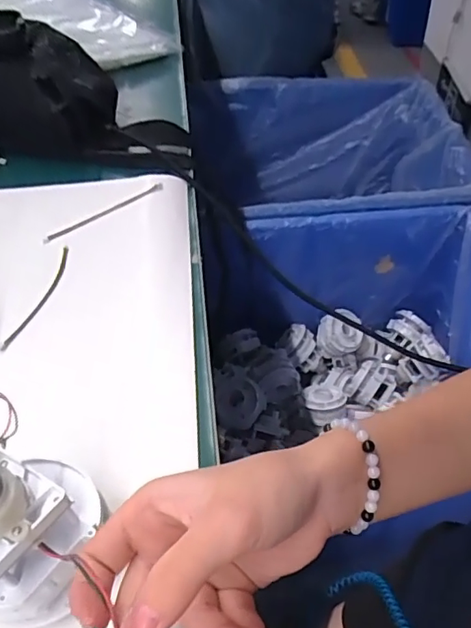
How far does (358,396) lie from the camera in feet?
2.570

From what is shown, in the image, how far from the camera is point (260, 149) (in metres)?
1.118

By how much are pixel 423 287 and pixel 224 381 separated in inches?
14.25

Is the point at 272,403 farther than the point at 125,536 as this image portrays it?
Yes

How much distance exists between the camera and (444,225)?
766 millimetres

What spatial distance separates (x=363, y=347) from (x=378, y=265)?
155 millimetres

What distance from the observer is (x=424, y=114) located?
39.39 inches

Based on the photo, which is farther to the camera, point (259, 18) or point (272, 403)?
point (259, 18)

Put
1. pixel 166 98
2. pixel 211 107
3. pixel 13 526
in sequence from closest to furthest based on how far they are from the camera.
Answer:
1. pixel 13 526
2. pixel 166 98
3. pixel 211 107

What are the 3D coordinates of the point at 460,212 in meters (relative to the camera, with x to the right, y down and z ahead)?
(0.340, -0.143, 0.759)

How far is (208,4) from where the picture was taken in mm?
1165

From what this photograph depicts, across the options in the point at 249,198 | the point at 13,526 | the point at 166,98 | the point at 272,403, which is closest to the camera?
the point at 13,526

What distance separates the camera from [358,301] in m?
0.841

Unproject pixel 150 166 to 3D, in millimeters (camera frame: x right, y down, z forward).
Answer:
(-68, -122, 505)

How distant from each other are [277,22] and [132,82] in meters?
0.658

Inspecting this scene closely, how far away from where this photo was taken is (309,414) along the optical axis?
0.742m

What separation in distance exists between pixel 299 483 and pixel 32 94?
0.451 m

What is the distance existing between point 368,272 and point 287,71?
2.460 feet

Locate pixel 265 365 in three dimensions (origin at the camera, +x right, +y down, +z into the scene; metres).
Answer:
(0.051, 0.084, 0.758)

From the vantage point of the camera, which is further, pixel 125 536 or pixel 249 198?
pixel 249 198

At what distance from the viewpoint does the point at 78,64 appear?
1.884 ft

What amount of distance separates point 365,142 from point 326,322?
1.472 ft

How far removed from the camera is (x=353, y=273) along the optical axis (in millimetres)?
807
